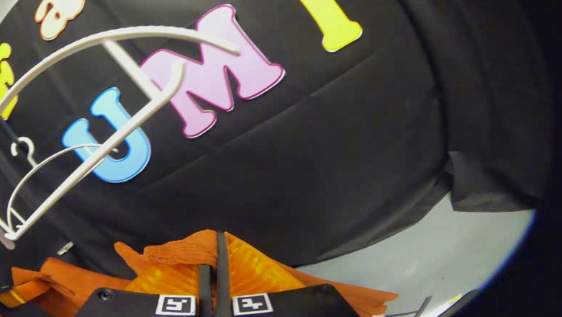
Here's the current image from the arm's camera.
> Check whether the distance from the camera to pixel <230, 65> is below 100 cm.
yes
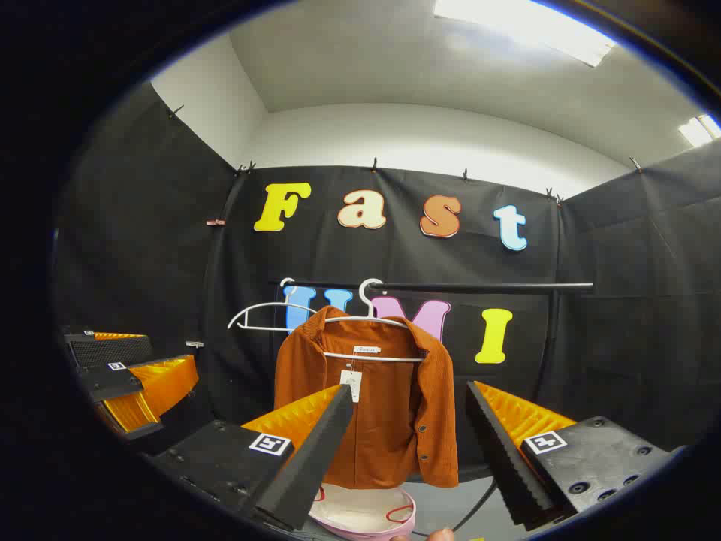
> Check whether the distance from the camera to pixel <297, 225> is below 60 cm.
no
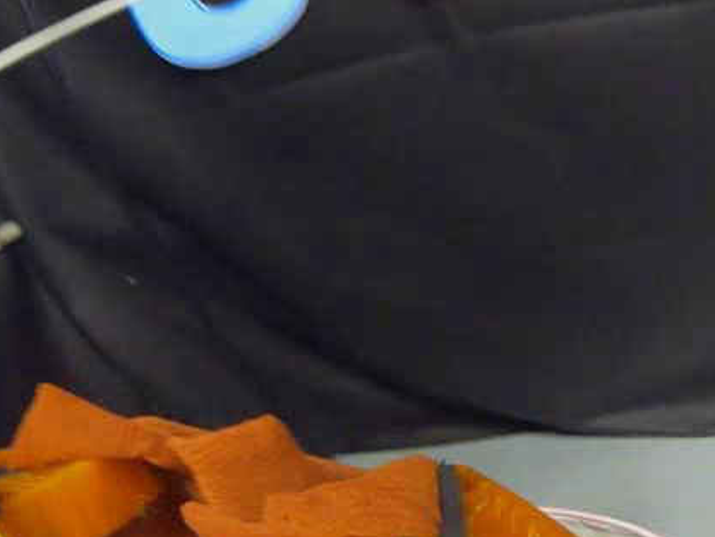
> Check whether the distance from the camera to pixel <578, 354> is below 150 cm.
yes
